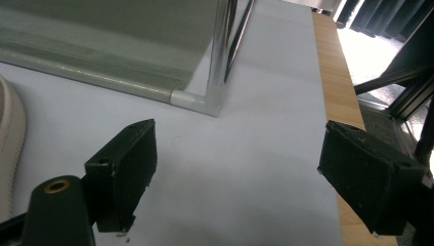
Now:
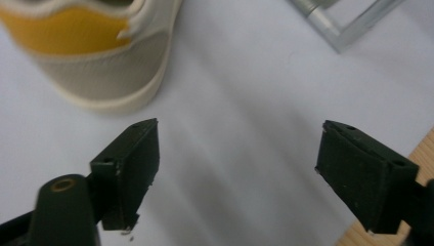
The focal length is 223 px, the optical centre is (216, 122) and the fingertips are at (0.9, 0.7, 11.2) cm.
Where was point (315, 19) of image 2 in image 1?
[178, 100]
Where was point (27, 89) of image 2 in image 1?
out of view
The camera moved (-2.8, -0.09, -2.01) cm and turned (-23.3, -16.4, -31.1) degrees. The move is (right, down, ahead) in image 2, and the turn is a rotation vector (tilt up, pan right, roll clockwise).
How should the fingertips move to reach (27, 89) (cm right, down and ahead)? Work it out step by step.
Match in image 1: out of view, so can't triangulate
Estimated depth ~ 13.1 cm
Right of the camera = (x - centre x) * depth / focal length = (27 - 216) * 13.1 / 223 = -11.1 cm
Down from the camera = (y - centre y) * depth / focal length = (89 - 122) * 13.1 / 223 = -1.9 cm
Offset = (right, down, depth) - fingertips = (-11.1, -1.9, 13.1) - (0.9, 0.7, 11.2) = (-12.0, -2.6, 1.9) cm
Between the fingers? no
